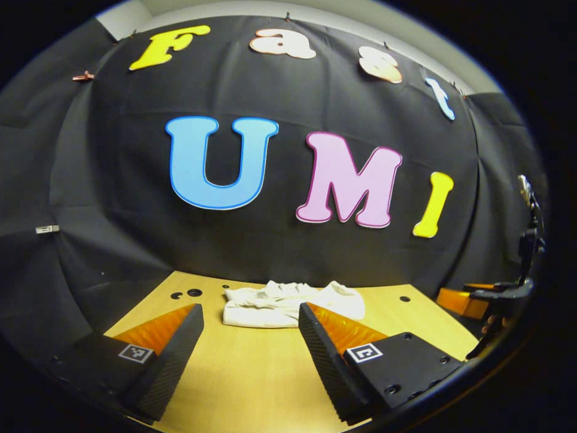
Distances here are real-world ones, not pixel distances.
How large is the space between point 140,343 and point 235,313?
1.613 ft

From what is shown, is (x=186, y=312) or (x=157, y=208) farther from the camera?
(x=157, y=208)

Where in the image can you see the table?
(251, 375)

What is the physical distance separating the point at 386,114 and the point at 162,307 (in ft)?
3.360

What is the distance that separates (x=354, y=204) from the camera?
0.615 meters

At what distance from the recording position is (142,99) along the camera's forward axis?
42.3 cm

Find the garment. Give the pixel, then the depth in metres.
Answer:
(287, 302), 0.611 metres

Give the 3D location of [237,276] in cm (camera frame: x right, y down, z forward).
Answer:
(-19.1, 26.5, 70.9)

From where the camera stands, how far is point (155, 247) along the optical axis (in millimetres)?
619

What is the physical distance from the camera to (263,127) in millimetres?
530

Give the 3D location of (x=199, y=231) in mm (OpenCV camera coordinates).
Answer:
(-297, 58, 613)

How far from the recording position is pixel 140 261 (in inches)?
23.65

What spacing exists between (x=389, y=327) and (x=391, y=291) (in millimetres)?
274

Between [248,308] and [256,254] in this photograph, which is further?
[256,254]

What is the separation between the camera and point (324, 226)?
637 mm

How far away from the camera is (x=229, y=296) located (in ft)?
1.931

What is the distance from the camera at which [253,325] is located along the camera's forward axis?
18.27 inches

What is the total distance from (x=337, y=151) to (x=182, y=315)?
0.599 m

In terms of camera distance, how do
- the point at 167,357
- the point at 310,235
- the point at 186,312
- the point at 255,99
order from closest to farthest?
the point at 167,357, the point at 186,312, the point at 255,99, the point at 310,235
